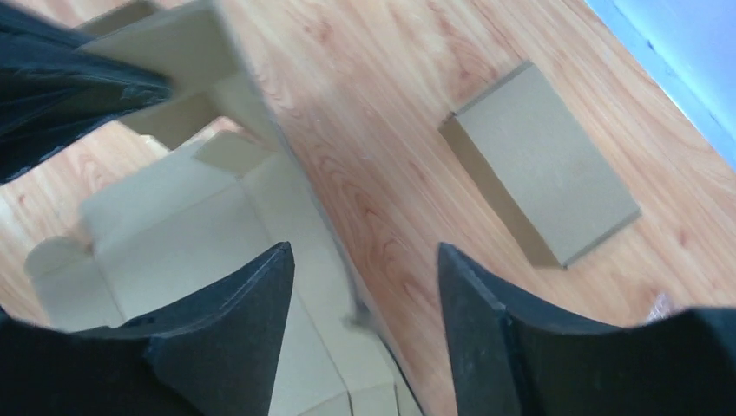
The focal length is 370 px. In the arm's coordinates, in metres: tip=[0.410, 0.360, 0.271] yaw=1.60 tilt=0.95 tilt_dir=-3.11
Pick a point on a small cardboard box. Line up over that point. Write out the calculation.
Small cardboard box: pixel (550, 185)
Spot straight below the gripper: (363, 239)
Error right in the picture ~ 0.175 m
Error up in the picture ~ 0.049 m
Picture right, in the arm's axes = (cos(yaw), sin(yaw)) = (cos(1.60), sin(1.60)) = (-0.029, 1.000)
Picture up, in the arm's axes = (-sin(yaw), cos(yaw)) = (-1.000, -0.029)
Move = error right * picture right + error up * picture up = 0.175 * (-0.029, 1.000) + 0.049 * (-1.000, -0.029) = (-0.054, 0.174) m
Target = tip + move = (0.410, 0.360) + (-0.054, 0.174) = (0.356, 0.534) m
Distance to move = sqrt((-0.054)**2 + 0.174**2) = 0.182 m
Lined up to begin with (within 0.02 m)? 0.182 >= 0.02, so no
